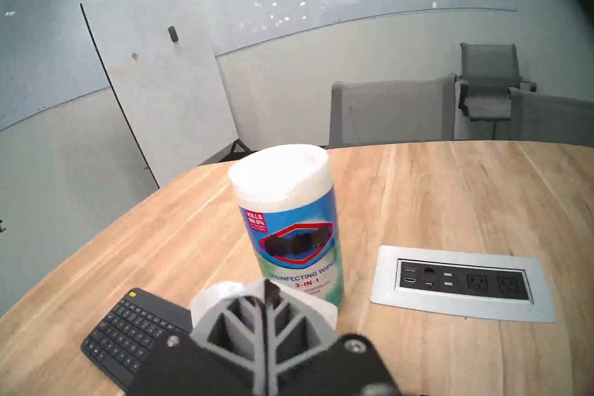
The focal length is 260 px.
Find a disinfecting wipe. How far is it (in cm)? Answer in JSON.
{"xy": [283, 183], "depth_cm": 22.9}
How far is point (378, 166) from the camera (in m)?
0.673
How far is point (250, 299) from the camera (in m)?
0.100
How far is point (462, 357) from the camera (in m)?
0.246
